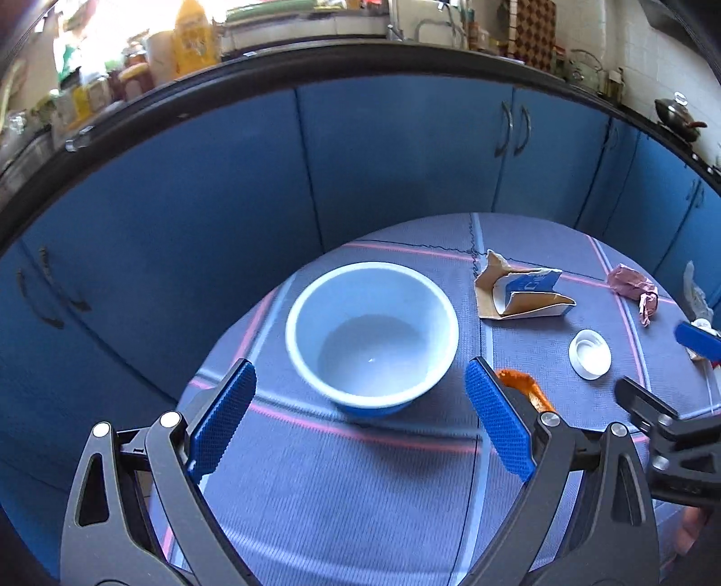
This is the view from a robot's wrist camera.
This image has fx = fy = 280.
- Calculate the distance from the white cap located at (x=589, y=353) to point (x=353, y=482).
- around 7.6 inches
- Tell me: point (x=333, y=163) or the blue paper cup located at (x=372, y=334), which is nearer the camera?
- the blue paper cup located at (x=372, y=334)
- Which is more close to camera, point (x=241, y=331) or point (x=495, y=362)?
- point (x=495, y=362)
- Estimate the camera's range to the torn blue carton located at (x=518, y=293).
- around 7.0 inches
